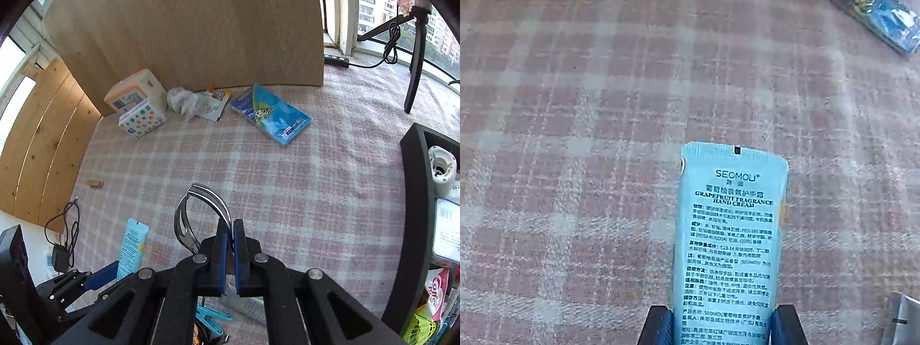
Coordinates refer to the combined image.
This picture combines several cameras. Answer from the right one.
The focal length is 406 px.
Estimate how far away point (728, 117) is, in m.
0.20
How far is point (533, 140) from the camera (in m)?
0.18
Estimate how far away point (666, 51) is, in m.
0.21
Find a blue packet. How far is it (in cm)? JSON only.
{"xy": [866, 0], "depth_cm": 25.4}
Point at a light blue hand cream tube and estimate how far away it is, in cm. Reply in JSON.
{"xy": [731, 266], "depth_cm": 11.2}
